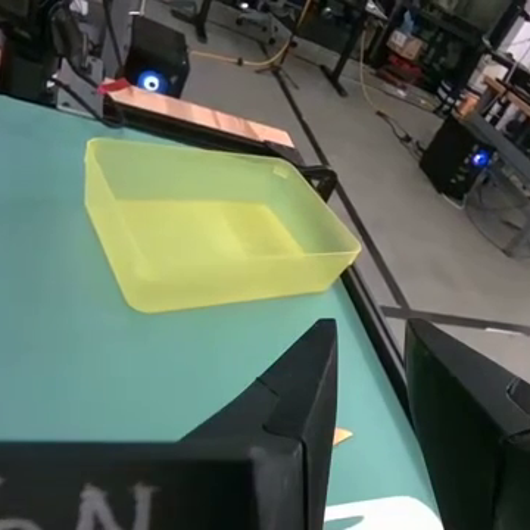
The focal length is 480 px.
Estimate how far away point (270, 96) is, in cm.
360.9
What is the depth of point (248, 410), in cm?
6.4
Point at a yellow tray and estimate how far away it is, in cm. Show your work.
Location: (223, 233)
Endpoints: (93, 225), (342, 225)
Apparent size = 342 - 93 = 249 px
Real size ≈ 26.4 cm
Distance = focal length × real size / apparent size = 480 × 26.4 / 249 = 50.9 cm
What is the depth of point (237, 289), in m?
0.46
